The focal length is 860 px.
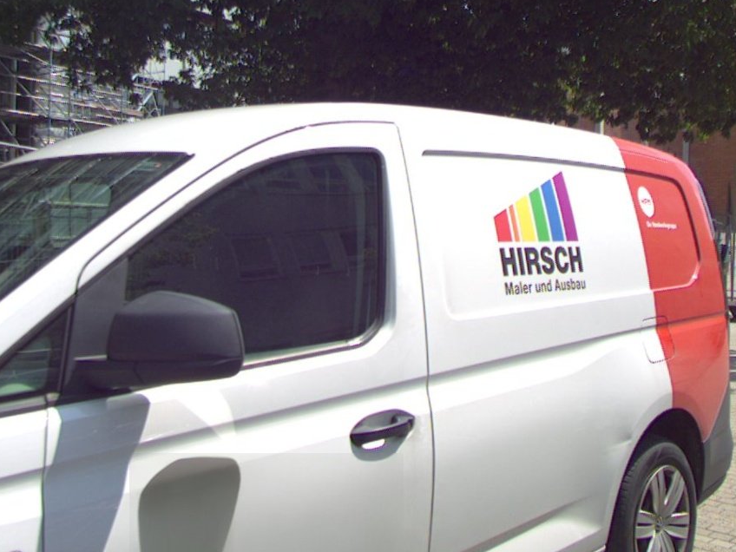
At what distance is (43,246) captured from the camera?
181 centimetres

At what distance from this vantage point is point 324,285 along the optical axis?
2.66 m

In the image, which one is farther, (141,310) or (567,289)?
(141,310)

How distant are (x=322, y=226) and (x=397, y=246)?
33 cm

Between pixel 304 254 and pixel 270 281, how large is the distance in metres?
0.84

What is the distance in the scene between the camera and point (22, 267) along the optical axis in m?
1.73

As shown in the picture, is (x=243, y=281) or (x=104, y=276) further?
(x=104, y=276)

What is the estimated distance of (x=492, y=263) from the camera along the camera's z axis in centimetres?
270

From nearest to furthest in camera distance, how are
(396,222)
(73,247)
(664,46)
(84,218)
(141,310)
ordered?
(73,247) → (84,218) → (396,222) → (141,310) → (664,46)

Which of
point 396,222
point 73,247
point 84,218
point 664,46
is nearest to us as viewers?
point 73,247

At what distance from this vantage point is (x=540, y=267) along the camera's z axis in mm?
2871

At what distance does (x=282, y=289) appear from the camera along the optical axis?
111 inches

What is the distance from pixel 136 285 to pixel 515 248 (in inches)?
62.0

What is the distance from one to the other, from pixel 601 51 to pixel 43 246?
15645 millimetres

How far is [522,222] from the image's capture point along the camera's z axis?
2.86 m

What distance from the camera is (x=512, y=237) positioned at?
279cm

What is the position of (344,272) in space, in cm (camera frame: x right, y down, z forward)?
(-8, -1, 258)

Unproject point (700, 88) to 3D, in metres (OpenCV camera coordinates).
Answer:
(6.17, -3.38, 16.30)

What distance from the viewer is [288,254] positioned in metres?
2.39

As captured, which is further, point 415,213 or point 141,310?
point 141,310

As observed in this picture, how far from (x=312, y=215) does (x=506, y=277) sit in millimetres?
740

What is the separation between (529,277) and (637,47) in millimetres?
13339

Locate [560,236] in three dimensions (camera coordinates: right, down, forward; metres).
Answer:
(0.65, -0.13, 2.99)
